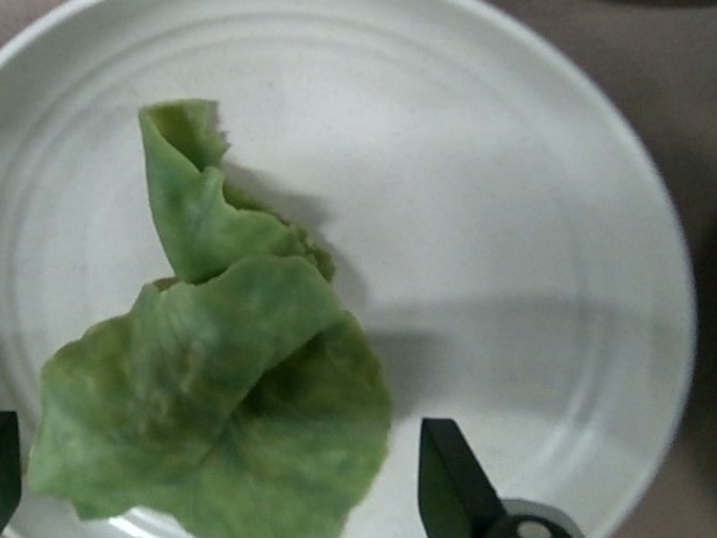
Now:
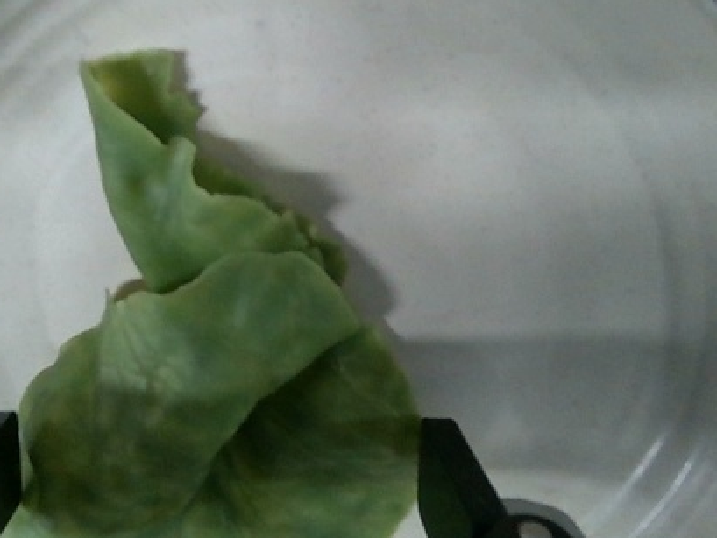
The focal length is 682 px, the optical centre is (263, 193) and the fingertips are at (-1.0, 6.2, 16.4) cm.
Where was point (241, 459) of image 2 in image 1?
[245, 420]
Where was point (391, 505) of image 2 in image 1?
[368, 462]
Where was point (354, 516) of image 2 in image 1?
[338, 470]
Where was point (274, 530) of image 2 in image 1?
[274, 479]
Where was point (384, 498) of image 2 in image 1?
[362, 456]
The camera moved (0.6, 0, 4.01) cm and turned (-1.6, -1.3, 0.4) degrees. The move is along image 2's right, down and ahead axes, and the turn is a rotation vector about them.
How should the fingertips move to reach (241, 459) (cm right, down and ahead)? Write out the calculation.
Match in image 1: (245, 420)
Lens distortion: small
With the camera's turn undone = (245, 420) rotated by (1.6, 1.3, -0.4) degrees = (262, 399)
Shift in y = 399 - 459 = -60 px
Pixels from centre = 399 - 193 = 206 px
Depth = (focal length * move down - pixels from centre * move ahead) / shift = (682 * 0 - 206 * 4.01) / (-60) = (0 - 826.06) / (-60) = -826.06 / (-60) = 13.8 cm
Right of the camera = (x - centre x) * depth / focal length = (241 - 263) * 13.8 / 682 = -0.4 cm
Down from the camera = (y - centre y) * depth / focal length = (459 - 193) * 13.8 / 682 = 5.4 cm
Offset = (right, down, depth) - fingertips = (-0.4, 5.4, 13.8) - (-1.0, 6.2, 16.4) = (0.6, -0.8, -2.6) cm
Between the fingers? maybe
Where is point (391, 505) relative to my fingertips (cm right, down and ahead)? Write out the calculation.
Match in image 1: (368, 462)
Lens distortion: small
With the camera's turn undone = (368, 462) rotated by (1.6, 1.3, -0.4) degrees = (385, 440)
Shift in y = 440 - 505 = -65 px
Pixels from centre = 440 - 193 = 247 px
Depth = (focal length * move down - pixels from centre * move ahead) / shift = (682 * 0 - 247 * 4.01) / (-65) = (0 - 990.47) / (-65) = -990.47 / (-65) = 15.2 cm
Right of the camera = (x - centre x) * depth / focal length = (391 - 263) * 15.2 / 682 = 2.9 cm
Down from the camera = (y - centre y) * depth / focal length = (505 - 193) * 15.2 / 682 = 7.0 cm
Offset = (right, down, depth) - fingertips = (2.9, 7.0, 15.2) - (-1.0, 6.2, 16.4) = (3.9, 0.8, -1.2) cm
Between the fingers? maybe
